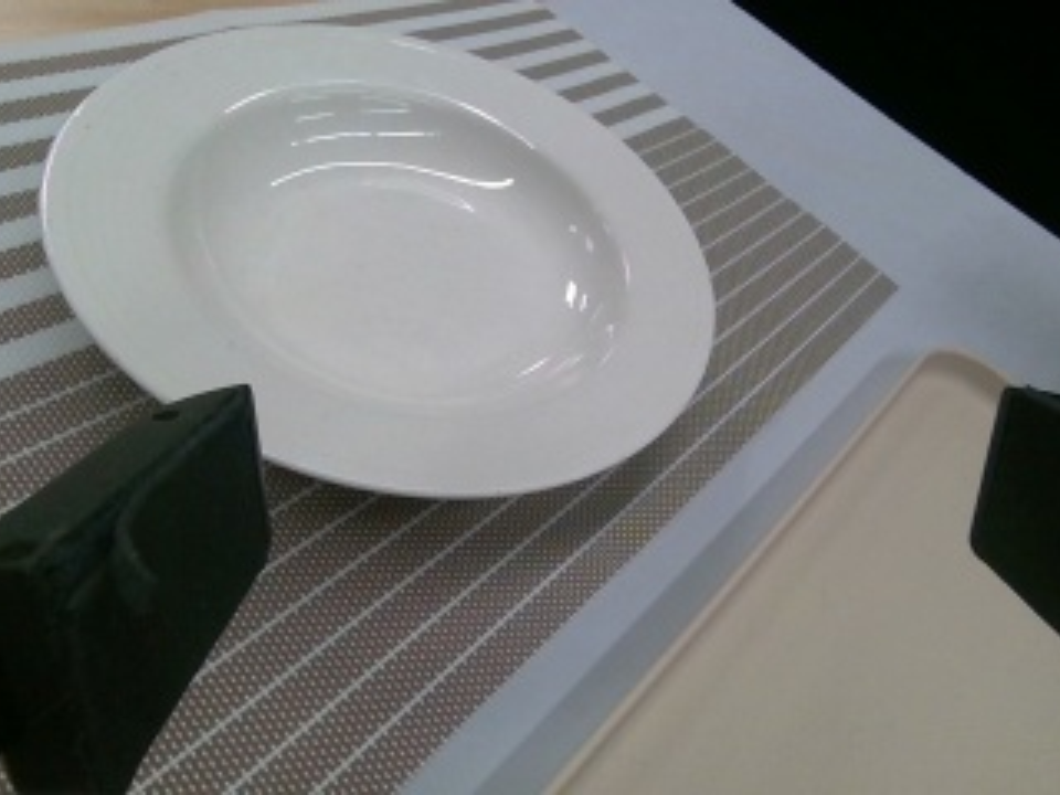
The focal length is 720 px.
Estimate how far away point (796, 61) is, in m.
0.515
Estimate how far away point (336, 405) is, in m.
0.192
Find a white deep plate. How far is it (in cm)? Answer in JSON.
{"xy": [359, 233], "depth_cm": 26.4}
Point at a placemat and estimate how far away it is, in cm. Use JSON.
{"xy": [412, 594], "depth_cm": 19.7}
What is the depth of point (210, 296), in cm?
21.0
